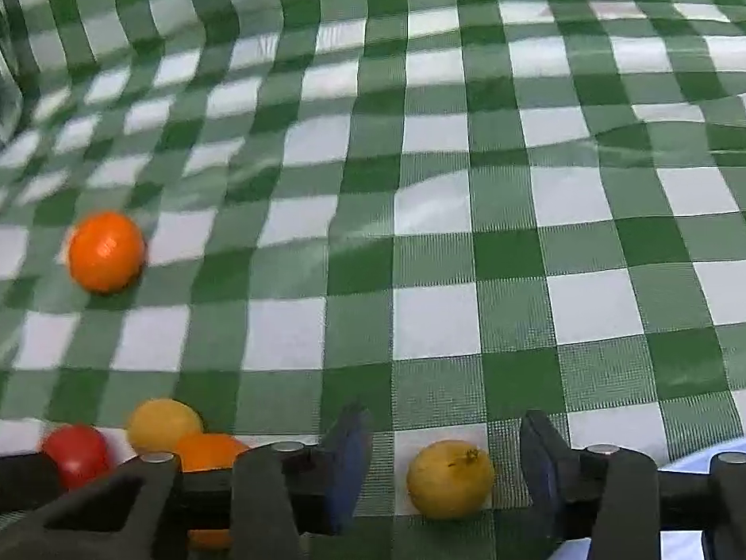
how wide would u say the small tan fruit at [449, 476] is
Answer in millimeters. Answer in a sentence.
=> To fit around the small tan fruit at [449, 476], the fingers should spread 27 millimeters.
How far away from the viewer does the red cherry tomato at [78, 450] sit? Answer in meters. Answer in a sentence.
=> The camera sees the red cherry tomato at [78, 450] at a depth of 0.180 meters.
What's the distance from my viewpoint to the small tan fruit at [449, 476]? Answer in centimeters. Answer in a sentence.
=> The small tan fruit at [449, 476] sits 17.4 centimeters from the camera.
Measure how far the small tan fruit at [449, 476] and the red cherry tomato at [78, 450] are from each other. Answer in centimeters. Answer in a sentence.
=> The straight-line distance between the small tan fruit at [449, 476] and the red cherry tomato at [78, 450] is 13.5 centimeters.
